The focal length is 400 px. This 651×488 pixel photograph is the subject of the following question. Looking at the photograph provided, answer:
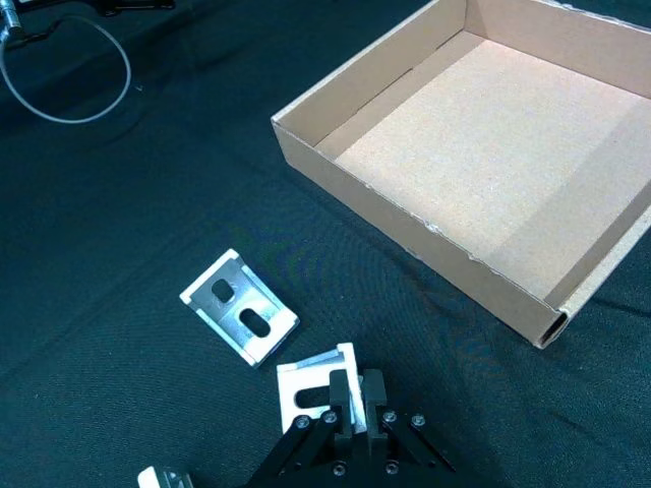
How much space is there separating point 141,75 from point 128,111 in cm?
5.0

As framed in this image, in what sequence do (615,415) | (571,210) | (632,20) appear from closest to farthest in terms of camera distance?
(615,415), (571,210), (632,20)

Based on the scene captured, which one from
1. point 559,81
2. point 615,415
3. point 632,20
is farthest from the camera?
point 632,20

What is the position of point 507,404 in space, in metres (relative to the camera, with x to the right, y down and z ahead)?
(0.084, 0.073, 0.183)

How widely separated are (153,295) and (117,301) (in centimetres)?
2.4

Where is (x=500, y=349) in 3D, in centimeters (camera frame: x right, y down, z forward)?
(8.7, 5.1, 19.6)

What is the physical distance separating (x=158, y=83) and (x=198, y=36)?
75mm

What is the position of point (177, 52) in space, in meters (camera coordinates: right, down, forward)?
(-0.144, -0.189, 0.390)

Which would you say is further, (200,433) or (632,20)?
(632,20)

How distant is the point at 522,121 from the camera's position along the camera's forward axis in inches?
10.71

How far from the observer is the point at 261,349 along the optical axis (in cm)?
20.9

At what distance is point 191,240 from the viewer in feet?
0.86

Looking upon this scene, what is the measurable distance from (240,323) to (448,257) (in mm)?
115

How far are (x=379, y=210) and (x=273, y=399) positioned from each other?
115 millimetres

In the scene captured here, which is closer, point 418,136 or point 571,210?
point 571,210

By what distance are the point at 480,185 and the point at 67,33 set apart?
1.562ft

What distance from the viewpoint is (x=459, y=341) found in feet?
0.66

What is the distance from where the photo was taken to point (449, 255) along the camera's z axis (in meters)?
0.20

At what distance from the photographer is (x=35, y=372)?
231mm

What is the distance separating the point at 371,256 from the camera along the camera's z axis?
235 mm

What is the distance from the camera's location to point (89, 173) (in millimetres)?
317

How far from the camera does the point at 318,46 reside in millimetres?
359
